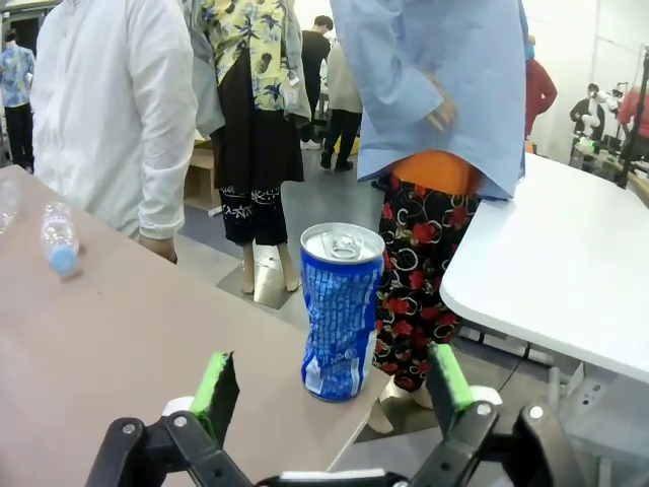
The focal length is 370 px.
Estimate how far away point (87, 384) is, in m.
0.25
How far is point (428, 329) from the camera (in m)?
0.93
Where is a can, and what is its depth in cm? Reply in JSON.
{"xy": [341, 253], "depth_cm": 21.1}
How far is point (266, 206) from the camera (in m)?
1.64
